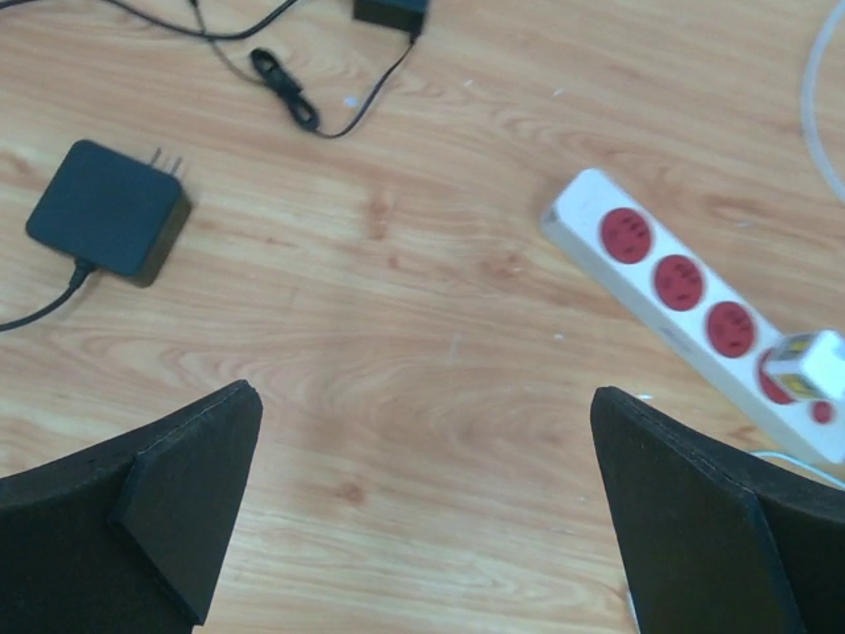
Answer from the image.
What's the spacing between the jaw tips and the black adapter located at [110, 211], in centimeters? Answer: 24.3 centimeters
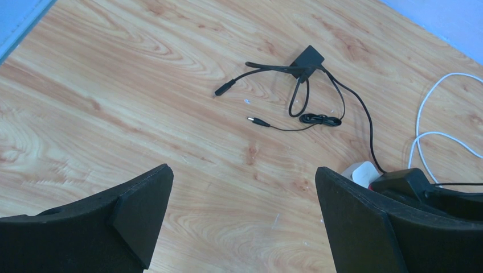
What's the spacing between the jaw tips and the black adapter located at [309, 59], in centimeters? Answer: 29.3 centimeters
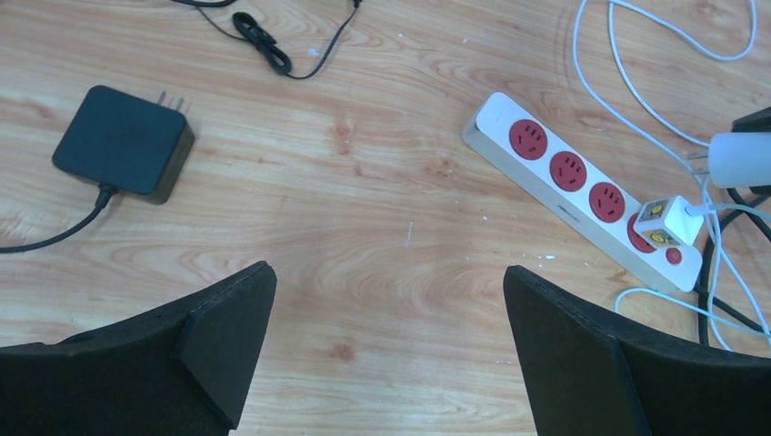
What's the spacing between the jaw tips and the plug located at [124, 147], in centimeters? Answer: 21.1 centimeters
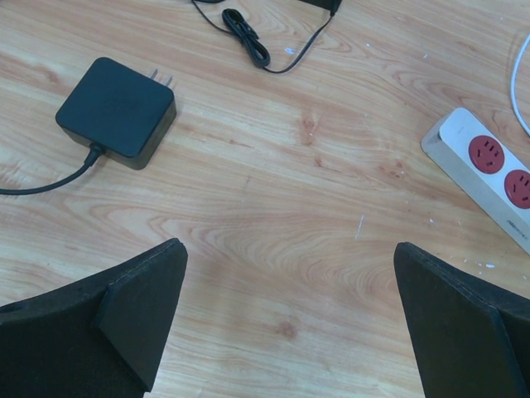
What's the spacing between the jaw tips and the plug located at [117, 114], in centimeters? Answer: 18.1 centimeters
